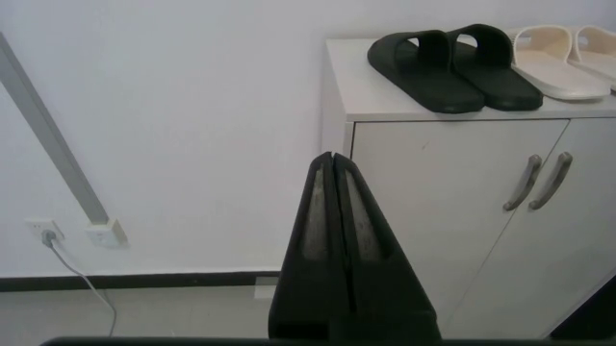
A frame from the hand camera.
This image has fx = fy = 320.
Question: How far is point (411,234) from where the picture was taken, in millimeters?
Answer: Roughly 386 mm.

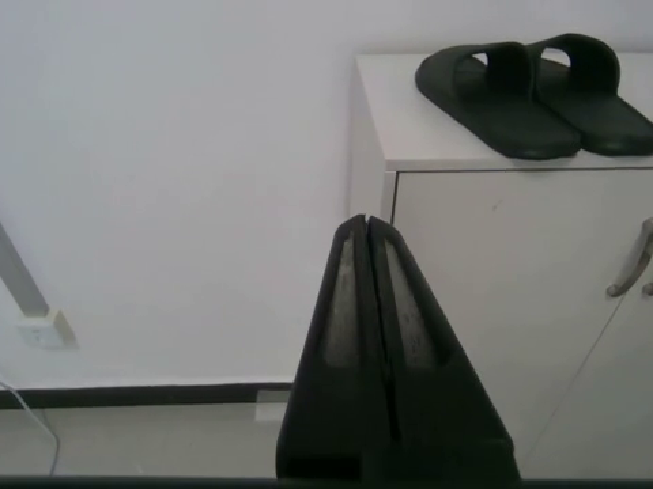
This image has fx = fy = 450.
Question: How far is point (648,110) from where the picture was taken, in millimeters?
Answer: Roughly 343 mm.

